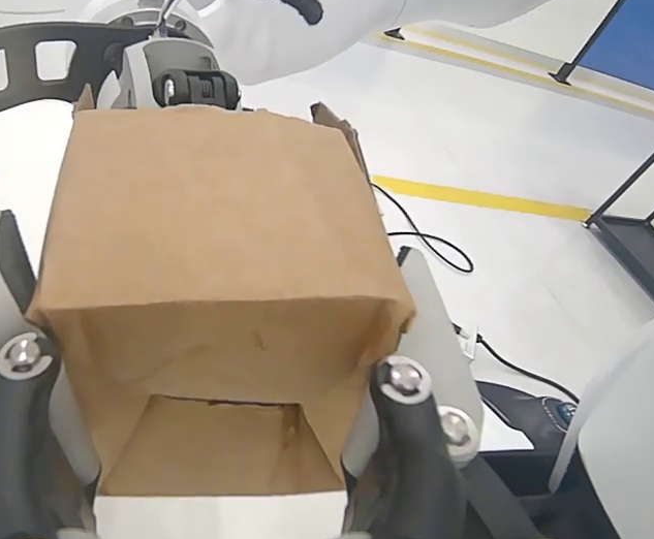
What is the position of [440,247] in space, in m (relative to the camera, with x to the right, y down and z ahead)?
(0.374, -0.076, 1.778)

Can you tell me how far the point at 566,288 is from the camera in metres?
1.91

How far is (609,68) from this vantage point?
386.5 cm

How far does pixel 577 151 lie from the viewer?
2.89 meters

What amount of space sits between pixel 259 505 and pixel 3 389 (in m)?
0.28

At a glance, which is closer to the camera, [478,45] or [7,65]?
[7,65]

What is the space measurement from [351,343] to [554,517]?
736mm

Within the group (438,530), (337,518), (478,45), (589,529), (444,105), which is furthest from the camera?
(478,45)

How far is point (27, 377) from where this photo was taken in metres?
0.08

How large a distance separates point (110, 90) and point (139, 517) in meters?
0.24

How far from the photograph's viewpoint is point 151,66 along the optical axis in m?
0.16

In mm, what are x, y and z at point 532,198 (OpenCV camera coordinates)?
(860, -303, 2302)

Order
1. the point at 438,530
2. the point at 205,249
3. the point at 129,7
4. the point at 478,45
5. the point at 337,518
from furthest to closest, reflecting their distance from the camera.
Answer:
the point at 478,45
the point at 337,518
the point at 129,7
the point at 205,249
the point at 438,530

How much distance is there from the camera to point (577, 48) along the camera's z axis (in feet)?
12.30

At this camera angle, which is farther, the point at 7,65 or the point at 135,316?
the point at 7,65

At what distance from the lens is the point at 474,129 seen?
259.7 cm

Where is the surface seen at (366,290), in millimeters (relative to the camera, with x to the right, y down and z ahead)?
(7, 4, 101)

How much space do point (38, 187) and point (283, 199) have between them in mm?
392

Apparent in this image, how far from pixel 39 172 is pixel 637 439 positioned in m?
0.54

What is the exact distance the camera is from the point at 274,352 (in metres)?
0.10

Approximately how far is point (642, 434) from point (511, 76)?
3440 mm

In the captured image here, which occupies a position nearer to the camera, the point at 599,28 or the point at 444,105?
the point at 444,105

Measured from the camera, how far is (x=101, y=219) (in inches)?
3.81
